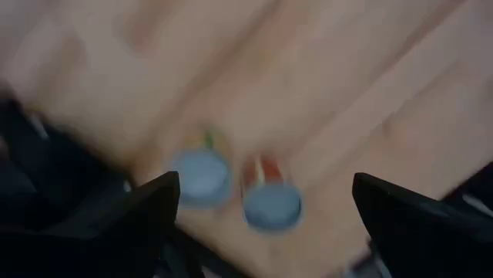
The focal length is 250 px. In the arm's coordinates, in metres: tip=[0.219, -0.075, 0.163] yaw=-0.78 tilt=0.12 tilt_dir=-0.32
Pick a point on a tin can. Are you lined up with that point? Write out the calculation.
Tin can: pixel (271, 196)
Where the gripper would land: (240, 112)
Gap right in the image ≈ 0.027 m
Gap up in the image ≈ -0.080 m
Image right, in the arm's axes = (cos(yaw), sin(yaw)) = (cos(-0.78), sin(-0.78)) = (0.711, -0.703)
Image up, in the arm's axes = (-sin(yaw), cos(yaw)) = (0.703, 0.711)
Move = gap right × image right + gap up × image up = 0.027 × (0.711, -0.703) + (-0.080) × (0.703, 0.711) = (-0.037, -0.076) m
Target = tip + move = (0.219, -0.075) + (-0.037, -0.076) = (0.182, -0.151) m
Distance to move = √((-0.037)² + (-0.076)²) = 0.085 m
Lined up (within 0.02 m)? 0.085 ≥ 0.02, so no
